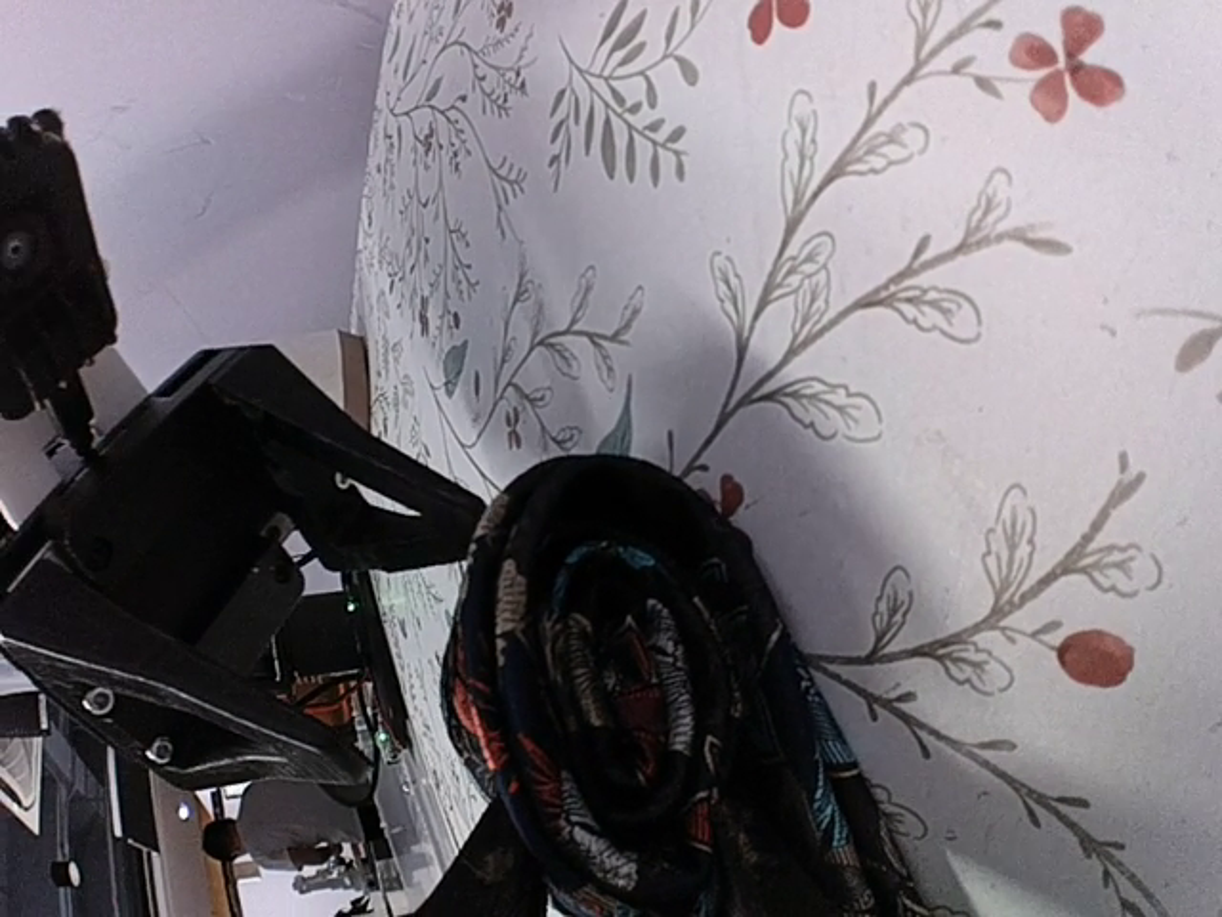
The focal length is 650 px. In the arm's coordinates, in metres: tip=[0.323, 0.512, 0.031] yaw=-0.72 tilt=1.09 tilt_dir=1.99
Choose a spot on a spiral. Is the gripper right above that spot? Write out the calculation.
Spiral: at (650, 707)
Where the gripper would land: (713, 756)
Error right in the image ≈ 0.013 m, after correcting for the viewing angle (in raw pixels, the point is left of the landing spot)
Error up in the image ≈ 0.021 m
Image right, in the arm's axes = (cos(yaw), sin(yaw)) = (cos(-0.72), sin(-0.72)) = (0.752, -0.659)
Image up, in the arm's axes = (-sin(yaw), cos(yaw)) = (0.659, 0.752)
Move = error right · image right + error up · image up = 0.013 · (0.752, -0.659) + 0.021 · (0.659, 0.752) = (0.024, 0.007) m
Goal = tip + move = (0.323, 0.512) + (0.024, 0.007) = (0.347, 0.519) m
Length of the move = √(0.024² + 0.007²) = 0.025 m
Lined up (within 0.02 m)? 0.025 ≥ 0.02, so no
